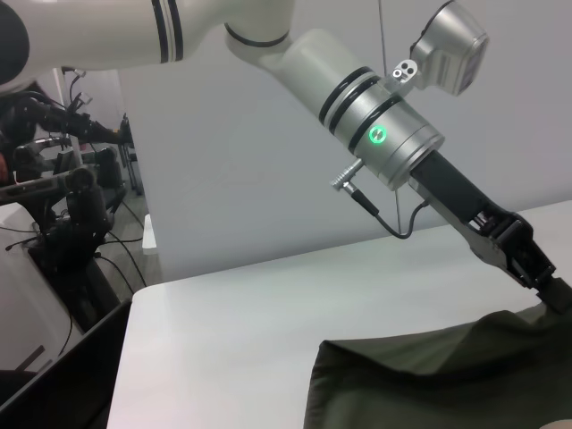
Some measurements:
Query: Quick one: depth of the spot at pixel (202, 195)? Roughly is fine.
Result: about 84 centimeters
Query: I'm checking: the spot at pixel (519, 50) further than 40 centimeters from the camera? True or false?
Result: true
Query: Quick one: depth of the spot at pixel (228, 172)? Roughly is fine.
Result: about 83 centimeters
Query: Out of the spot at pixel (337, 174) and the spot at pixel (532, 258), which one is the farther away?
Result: the spot at pixel (337, 174)
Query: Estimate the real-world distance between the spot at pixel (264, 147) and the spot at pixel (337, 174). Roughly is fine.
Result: about 13 centimeters
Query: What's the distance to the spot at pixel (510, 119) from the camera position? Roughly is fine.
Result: about 91 centimeters
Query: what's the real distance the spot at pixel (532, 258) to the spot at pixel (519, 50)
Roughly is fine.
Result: about 53 centimeters
